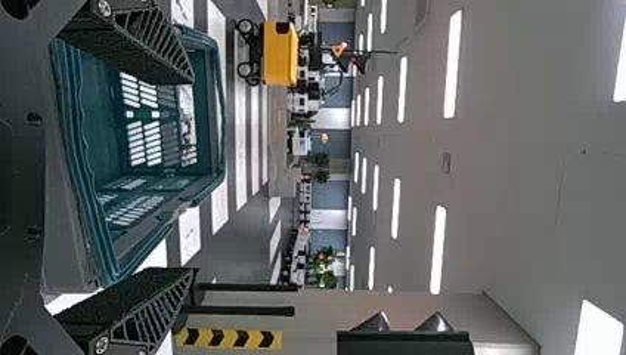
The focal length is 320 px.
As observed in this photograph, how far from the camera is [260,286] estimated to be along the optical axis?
2745 mm

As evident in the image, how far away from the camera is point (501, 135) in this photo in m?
2.89

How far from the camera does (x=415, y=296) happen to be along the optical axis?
303.7 cm

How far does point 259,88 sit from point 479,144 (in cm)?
348.9

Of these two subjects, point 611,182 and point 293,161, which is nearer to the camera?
point 611,182

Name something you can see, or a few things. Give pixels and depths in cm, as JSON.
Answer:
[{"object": "crate", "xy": [95, 222], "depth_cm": 21.0}]

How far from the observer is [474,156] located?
3.37 m

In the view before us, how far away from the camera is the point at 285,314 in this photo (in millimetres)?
2342

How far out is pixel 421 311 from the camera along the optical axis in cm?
278.3

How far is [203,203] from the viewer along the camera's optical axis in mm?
2875

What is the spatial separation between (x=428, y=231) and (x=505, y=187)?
1.99 metres

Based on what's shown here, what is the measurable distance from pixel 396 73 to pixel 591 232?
5473 millimetres

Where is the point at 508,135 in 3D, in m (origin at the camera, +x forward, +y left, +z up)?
(2.789, -1.713, 0.357)

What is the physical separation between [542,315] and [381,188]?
5.79 meters

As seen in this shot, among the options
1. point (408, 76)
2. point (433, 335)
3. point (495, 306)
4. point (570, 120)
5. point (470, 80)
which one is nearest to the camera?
point (433, 335)

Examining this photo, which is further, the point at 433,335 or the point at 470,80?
the point at 470,80

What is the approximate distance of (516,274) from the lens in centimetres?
263.3

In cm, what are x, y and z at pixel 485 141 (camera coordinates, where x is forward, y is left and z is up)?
(317.6, -171.2, 34.7)
